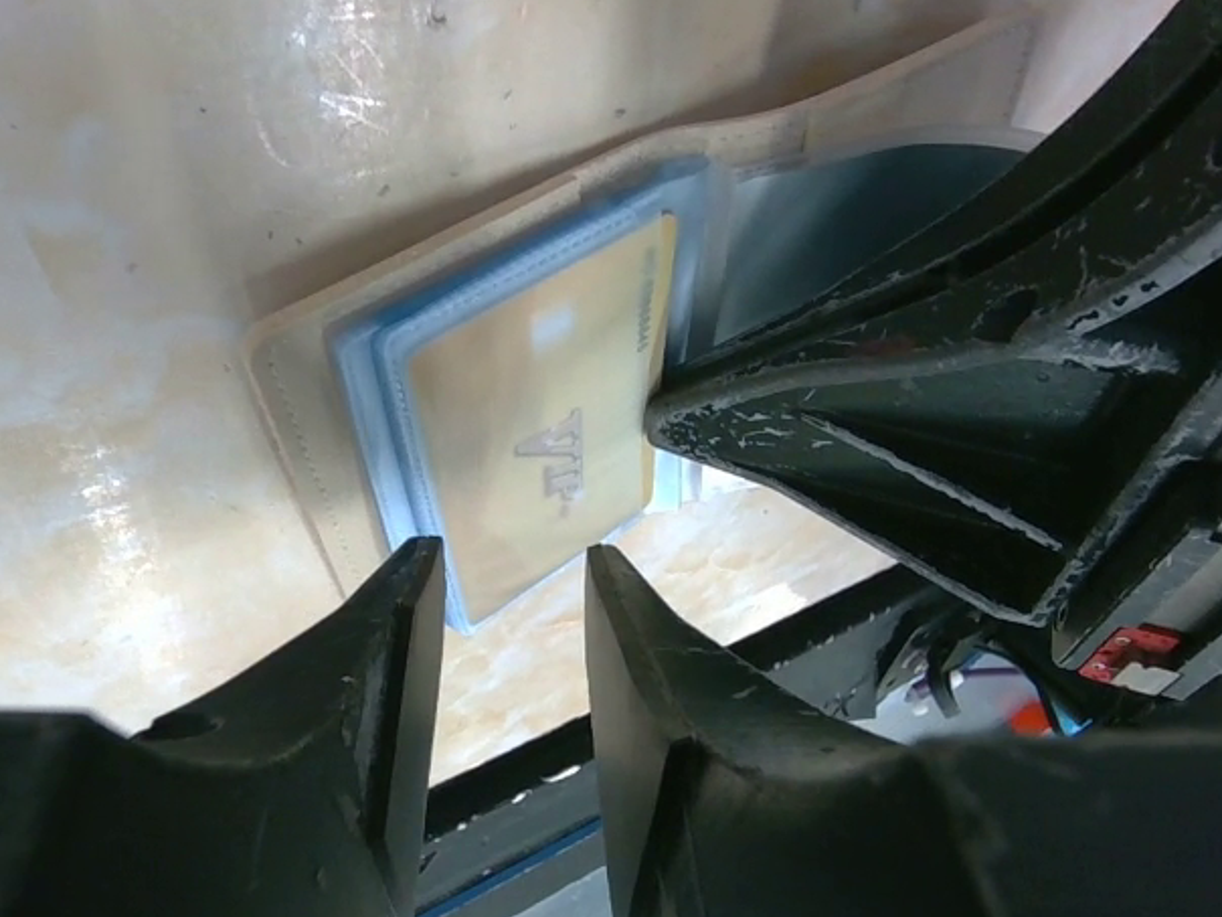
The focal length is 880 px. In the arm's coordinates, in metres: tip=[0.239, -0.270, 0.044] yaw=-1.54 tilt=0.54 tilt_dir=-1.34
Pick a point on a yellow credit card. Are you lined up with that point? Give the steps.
Yellow credit card: pixel (533, 381)
Going straight down, the gripper lands at: (449, 487)
Error right in the image ≈ 0.018 m
Error up in the image ≈ 0.017 m
Image right, in the arm's axes = (cos(yaw), sin(yaw)) = (cos(-1.54), sin(-1.54)) = (0.031, -1.000)
Image up, in the arm's axes = (-sin(yaw), cos(yaw)) = (1.000, 0.031)
Move = error right × image right + error up × image up = 0.018 × (0.031, -1.000) + 0.017 × (1.000, 0.031) = (0.018, -0.017) m
New position = tip + move = (0.239, -0.270) + (0.018, -0.017) = (0.257, -0.287) m
Length of the move = √(0.018² + (-0.017)²) = 0.025 m
Lined up (within 0.02 m)? 0.025 ≥ 0.02, so no
